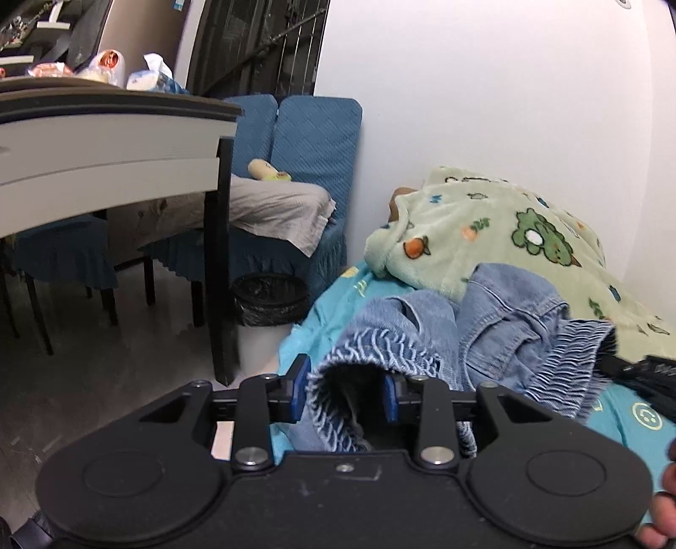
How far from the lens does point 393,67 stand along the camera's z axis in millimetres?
1014

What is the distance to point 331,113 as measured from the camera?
3.556 ft

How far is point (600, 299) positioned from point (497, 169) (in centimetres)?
69.9

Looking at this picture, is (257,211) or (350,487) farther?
(257,211)

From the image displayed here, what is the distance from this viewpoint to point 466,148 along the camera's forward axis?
3.427ft

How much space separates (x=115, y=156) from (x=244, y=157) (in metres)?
0.852

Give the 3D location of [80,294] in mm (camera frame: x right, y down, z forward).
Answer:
(-1305, 25, 1131)

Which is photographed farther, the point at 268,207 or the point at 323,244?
the point at 323,244

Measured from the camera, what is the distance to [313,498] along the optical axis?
1.88 inches

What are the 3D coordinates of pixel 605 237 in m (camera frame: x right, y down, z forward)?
(1.071, -0.211, 0.952)

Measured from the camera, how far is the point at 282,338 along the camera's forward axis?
33.18 inches

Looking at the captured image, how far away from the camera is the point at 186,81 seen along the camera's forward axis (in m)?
1.387

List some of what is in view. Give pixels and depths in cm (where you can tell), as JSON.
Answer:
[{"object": "blue denim garment", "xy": [499, 321]}, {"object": "turquoise bed sheet", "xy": [338, 304], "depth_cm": 55.1}, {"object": "waistband", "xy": [338, 372]}, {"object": "green cartoon-print fleece blanket", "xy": [507, 228], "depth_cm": 63.3}, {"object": "black-lined bin", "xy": [271, 300]}]

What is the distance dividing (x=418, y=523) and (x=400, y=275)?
62.0 cm

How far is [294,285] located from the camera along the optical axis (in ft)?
3.068

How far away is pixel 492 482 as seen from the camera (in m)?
0.047

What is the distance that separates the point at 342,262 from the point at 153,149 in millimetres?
863

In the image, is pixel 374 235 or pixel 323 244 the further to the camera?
pixel 323 244
